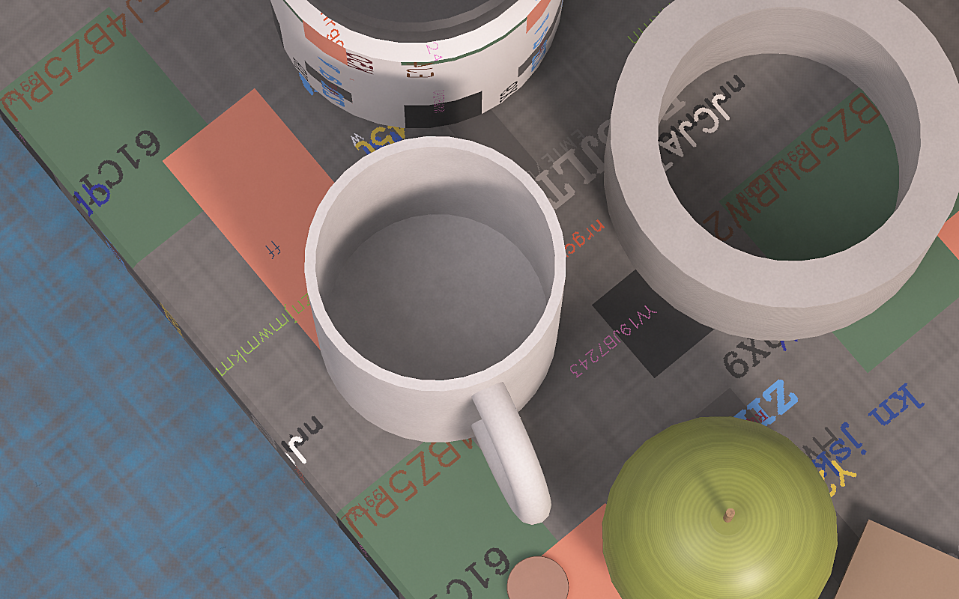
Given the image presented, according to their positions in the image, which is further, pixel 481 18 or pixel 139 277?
pixel 139 277

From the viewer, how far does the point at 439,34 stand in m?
0.910

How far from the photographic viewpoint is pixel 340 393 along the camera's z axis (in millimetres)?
980

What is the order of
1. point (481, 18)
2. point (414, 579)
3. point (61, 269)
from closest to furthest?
1. point (481, 18)
2. point (414, 579)
3. point (61, 269)

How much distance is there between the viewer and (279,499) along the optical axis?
1.692 m

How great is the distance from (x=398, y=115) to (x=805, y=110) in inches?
4.93

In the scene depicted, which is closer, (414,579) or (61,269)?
(414,579)

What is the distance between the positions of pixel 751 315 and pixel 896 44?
0.089 metres

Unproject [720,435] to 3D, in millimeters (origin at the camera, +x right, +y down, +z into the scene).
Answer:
(68, 38, 925)

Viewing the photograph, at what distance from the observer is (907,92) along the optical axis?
957 millimetres

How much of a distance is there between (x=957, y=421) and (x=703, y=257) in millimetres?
100

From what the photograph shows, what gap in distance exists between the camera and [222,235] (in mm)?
990

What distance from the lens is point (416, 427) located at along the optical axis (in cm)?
95.5

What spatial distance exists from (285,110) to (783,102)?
0.151 metres

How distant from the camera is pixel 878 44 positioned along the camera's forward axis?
3.135 ft

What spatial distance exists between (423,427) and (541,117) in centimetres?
10.9

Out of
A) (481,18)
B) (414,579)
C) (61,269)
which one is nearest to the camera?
(481,18)

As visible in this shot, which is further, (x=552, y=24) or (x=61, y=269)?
(x=61, y=269)

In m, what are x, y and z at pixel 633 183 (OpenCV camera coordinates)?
(0.044, -0.033, 0.945)

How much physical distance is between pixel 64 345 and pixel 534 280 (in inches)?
29.99

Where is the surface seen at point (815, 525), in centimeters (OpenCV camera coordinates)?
(9.4, 6.3, 92.0)

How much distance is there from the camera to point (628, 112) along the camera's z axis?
37.37 inches

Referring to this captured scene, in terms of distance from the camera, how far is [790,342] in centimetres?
98.4
